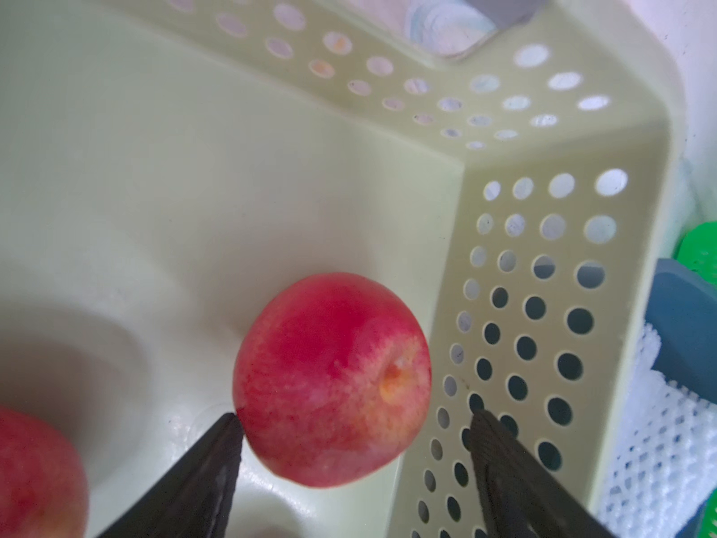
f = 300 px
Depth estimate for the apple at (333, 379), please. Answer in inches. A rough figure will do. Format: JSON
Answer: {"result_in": 3}
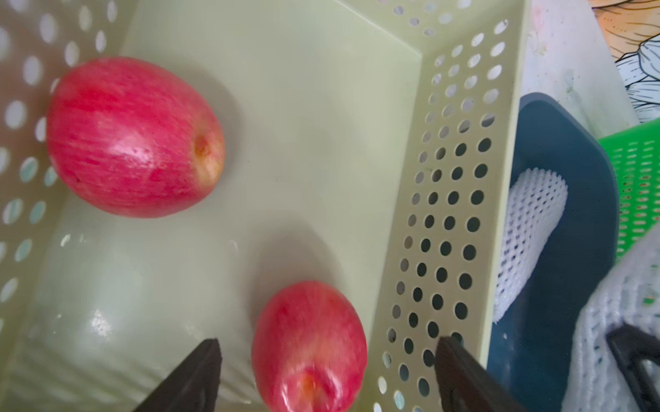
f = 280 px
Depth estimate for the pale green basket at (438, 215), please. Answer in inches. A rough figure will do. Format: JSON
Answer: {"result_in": 7}
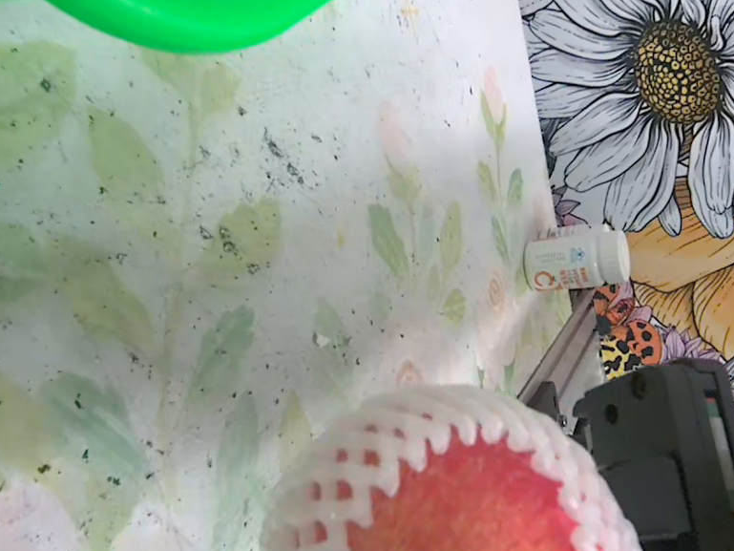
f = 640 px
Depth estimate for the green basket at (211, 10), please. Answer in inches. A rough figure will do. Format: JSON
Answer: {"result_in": 5}
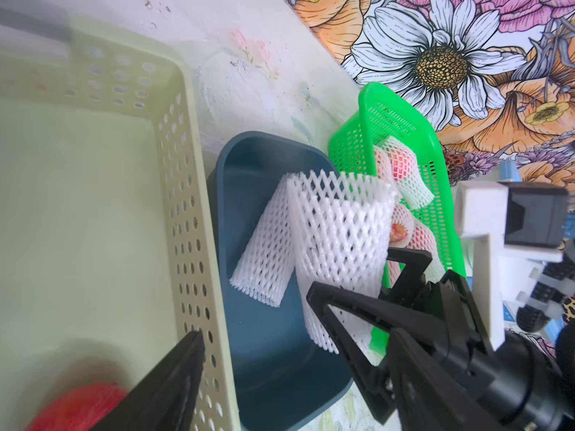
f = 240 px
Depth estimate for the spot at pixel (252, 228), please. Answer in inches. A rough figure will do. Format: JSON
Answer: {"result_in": 11}
